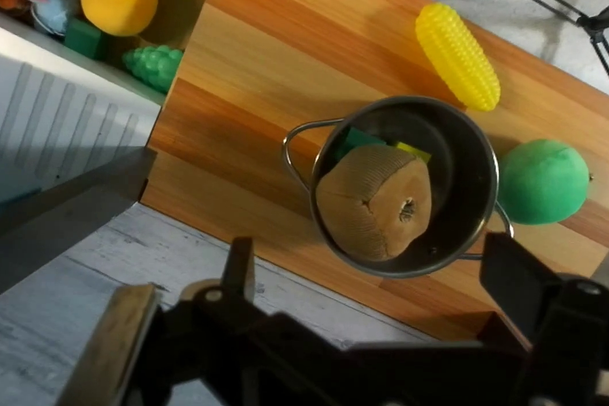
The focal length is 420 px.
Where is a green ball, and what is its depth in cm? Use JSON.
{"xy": [545, 173], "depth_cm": 30.6}
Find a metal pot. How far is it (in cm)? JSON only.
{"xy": [419, 121], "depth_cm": 32.1}
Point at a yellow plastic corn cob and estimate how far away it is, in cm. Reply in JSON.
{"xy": [455, 53], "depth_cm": 30.8}
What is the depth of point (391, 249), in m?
0.293
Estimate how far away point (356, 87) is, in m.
0.351
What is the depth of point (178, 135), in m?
0.360
